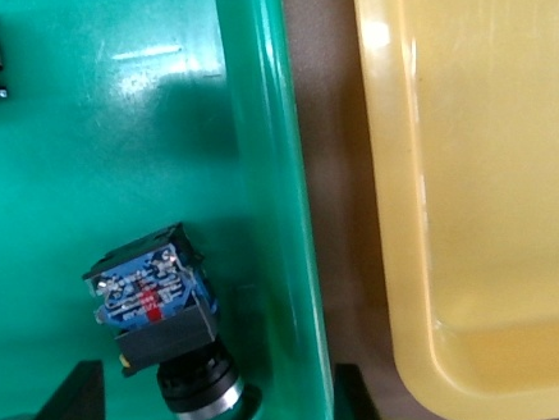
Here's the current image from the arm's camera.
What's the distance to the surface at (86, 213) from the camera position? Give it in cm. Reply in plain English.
It's roughly 18.7 cm from the lens.
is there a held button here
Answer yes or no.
no
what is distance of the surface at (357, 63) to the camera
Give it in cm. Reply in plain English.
Around 17.8 cm.
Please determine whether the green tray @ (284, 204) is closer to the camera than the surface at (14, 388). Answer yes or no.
yes
